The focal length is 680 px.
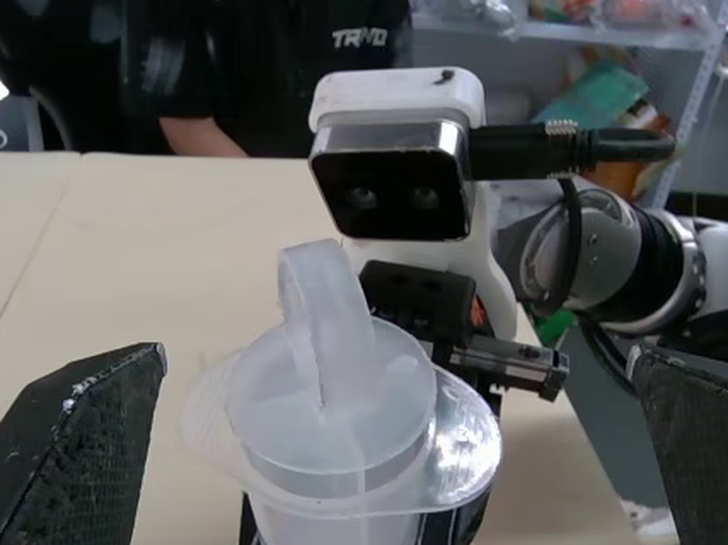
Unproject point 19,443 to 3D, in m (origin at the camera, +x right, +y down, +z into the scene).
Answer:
(-0.035, 0.018, 0.066)

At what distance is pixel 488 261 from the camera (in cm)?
23.8

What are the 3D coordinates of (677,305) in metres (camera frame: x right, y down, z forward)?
(0.160, 0.017, 0.351)

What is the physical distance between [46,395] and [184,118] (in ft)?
3.168

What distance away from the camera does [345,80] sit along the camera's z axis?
0.637 feet

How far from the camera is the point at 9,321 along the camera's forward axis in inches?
17.64

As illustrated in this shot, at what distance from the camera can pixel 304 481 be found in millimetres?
127

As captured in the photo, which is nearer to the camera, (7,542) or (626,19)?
(7,542)

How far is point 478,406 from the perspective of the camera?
15.3cm

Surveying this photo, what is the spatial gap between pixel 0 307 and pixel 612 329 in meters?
0.400

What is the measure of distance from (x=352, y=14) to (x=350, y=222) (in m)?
0.917

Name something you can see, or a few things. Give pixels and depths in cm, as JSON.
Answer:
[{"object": "black shirt", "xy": [265, 7], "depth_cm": 96.9}, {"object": "white plunger", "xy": [331, 351], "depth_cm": 12.5}]

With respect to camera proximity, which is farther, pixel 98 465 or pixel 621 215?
pixel 621 215

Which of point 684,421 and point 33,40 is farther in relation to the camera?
point 33,40

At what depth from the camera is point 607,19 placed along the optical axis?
4.801 feet

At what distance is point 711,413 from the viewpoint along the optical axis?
0.272 ft

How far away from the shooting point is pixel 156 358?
0.097m

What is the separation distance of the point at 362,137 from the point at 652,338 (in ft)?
0.844
